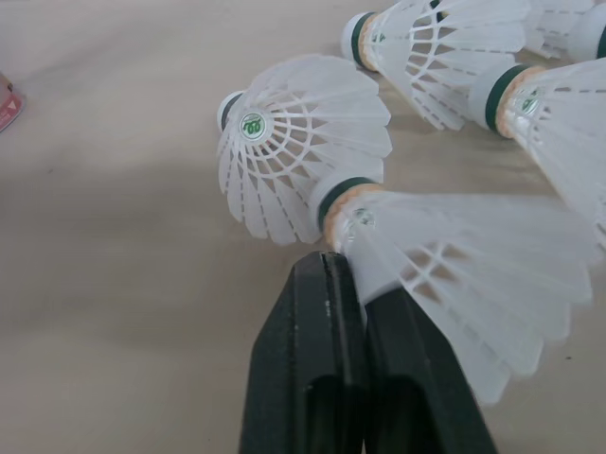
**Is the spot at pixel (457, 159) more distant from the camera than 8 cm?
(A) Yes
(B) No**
A

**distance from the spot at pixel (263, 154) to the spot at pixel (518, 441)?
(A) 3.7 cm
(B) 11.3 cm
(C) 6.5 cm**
B

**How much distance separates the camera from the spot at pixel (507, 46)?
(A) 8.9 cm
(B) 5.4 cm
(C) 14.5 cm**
C

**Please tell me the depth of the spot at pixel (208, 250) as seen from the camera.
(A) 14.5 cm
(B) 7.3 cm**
A

